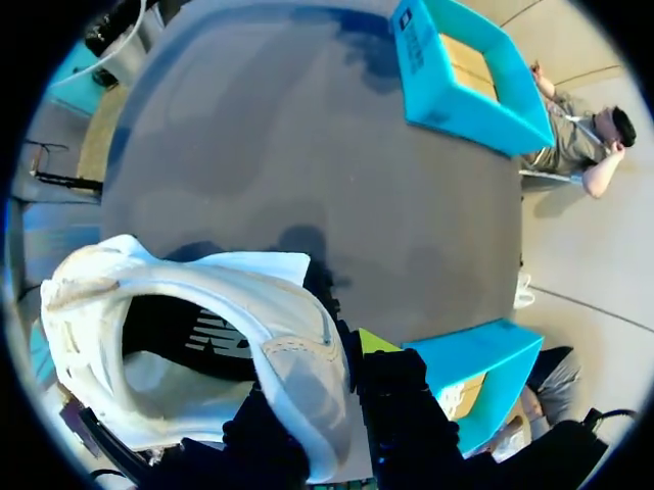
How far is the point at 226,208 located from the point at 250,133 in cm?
12.6

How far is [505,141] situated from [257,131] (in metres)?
0.465

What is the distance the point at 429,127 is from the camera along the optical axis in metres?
0.322

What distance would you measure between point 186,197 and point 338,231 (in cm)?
25.8

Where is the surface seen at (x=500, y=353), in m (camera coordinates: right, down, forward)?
(0.281, 0.182, 0.272)

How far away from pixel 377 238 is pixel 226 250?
23.7cm

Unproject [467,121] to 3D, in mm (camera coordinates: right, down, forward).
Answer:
(214, -220, 272)

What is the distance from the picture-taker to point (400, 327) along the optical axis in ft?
1.187

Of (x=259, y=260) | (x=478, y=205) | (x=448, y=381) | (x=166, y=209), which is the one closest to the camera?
(x=259, y=260)

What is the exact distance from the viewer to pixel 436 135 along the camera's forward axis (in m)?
0.330

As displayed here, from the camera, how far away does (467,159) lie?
347mm

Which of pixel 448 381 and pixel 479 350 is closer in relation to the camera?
pixel 448 381

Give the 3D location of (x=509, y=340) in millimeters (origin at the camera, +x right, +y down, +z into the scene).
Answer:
(335, 178, 305)

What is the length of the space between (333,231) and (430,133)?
0.256 m

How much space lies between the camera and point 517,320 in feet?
1.422

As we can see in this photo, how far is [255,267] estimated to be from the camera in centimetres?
12.0

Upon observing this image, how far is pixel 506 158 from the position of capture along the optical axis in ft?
1.198

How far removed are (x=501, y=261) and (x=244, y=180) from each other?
21.03 inches

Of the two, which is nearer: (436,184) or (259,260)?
(259,260)

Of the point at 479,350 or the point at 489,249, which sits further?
the point at 489,249

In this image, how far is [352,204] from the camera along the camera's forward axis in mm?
322

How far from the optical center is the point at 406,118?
1.040ft

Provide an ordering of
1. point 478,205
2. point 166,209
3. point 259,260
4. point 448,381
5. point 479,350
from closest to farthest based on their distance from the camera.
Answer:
point 259,260 < point 448,381 < point 166,209 < point 479,350 < point 478,205
